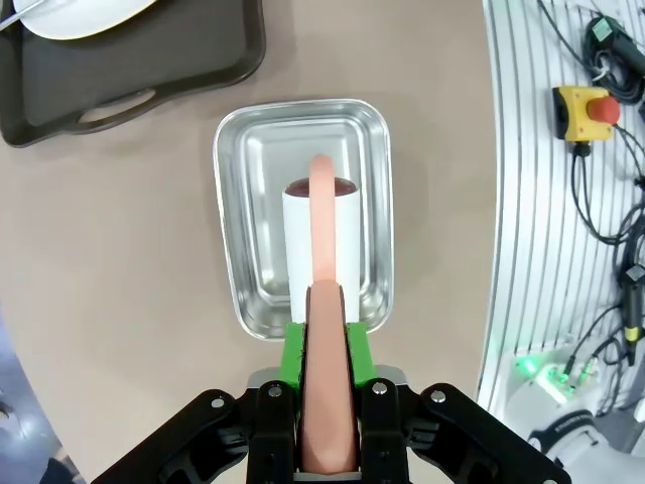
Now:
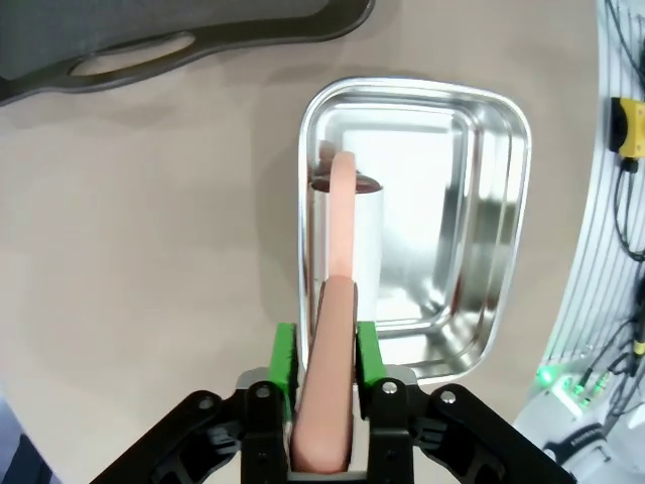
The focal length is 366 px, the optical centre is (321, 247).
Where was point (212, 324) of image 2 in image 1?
[184, 299]
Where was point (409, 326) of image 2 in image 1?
hidden
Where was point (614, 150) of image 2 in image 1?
[561, 137]
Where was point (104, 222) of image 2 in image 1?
[105, 225]
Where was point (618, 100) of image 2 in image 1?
[558, 89]
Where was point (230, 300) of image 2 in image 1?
[195, 280]
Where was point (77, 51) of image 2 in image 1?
[81, 105]
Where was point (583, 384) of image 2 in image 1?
[567, 372]
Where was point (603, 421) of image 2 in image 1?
[593, 409]
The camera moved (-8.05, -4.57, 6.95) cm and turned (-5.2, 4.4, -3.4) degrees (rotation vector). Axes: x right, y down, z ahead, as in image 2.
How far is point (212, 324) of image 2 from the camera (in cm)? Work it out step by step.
In image 1: (184, 299)
Lens distortion: too large to triangulate
Depth by eye ≈ 26.2 cm
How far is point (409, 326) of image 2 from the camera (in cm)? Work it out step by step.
In image 1: hidden, so can't triangulate
Depth by eye ≈ 27.1 cm
